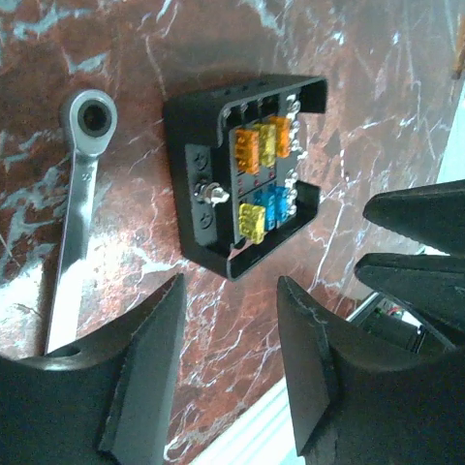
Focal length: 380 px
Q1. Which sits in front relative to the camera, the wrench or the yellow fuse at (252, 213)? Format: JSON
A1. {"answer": "wrench"}

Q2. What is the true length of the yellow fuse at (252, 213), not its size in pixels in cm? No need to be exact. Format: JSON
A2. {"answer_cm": 2}

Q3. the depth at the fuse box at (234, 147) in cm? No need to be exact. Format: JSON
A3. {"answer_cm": 17}

